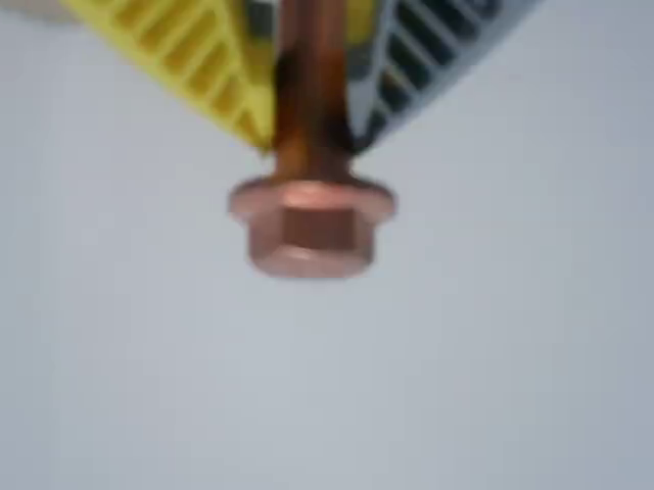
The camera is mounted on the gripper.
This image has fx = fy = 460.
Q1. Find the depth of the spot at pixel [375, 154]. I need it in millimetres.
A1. The spot at pixel [375, 154] sits about 388 millimetres away.

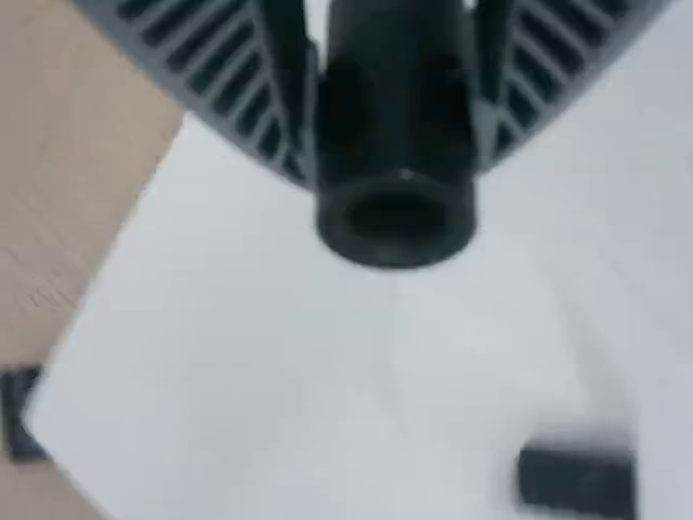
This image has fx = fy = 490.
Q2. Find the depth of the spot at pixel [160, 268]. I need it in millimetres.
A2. The spot at pixel [160, 268] sits about 245 millimetres away.

